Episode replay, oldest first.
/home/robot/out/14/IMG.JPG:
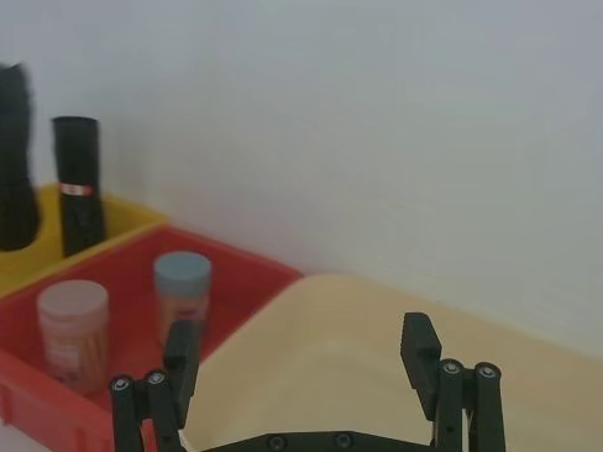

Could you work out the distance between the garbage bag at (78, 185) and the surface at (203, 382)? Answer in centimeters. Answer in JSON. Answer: {"answer_cm": 28.8}
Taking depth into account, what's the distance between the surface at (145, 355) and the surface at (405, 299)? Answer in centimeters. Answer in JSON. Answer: {"answer_cm": 23.6}
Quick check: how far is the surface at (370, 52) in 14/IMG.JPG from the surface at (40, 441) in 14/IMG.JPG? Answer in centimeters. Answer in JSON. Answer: {"answer_cm": 38.1}
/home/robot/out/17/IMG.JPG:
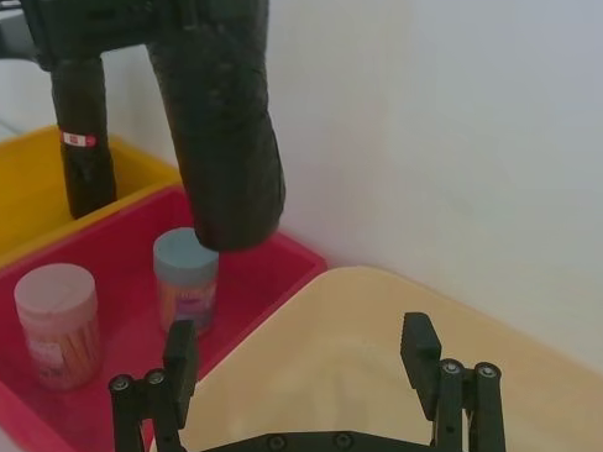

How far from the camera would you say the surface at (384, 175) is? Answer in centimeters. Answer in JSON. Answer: {"answer_cm": 36.5}
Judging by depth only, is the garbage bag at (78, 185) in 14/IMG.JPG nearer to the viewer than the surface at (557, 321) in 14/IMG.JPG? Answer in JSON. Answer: {"answer": false}
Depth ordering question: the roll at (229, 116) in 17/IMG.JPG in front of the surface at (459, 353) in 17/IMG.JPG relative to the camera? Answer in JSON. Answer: {"answer": true}
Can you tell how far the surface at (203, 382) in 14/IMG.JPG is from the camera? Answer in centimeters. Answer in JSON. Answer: {"answer_cm": 31.4}
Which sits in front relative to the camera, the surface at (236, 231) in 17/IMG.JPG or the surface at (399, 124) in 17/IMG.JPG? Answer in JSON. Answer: {"answer": "surface at (236, 231) in 17/IMG.JPG"}
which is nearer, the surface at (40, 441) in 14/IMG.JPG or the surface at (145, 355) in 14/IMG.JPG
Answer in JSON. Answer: {"answer": "surface at (40, 441) in 14/IMG.JPG"}
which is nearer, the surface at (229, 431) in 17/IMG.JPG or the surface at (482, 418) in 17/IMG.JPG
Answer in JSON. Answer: {"answer": "surface at (482, 418) in 17/IMG.JPG"}
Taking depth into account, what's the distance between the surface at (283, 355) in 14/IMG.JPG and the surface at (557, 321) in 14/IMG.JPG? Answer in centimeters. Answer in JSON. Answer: {"answer_cm": 22.6}
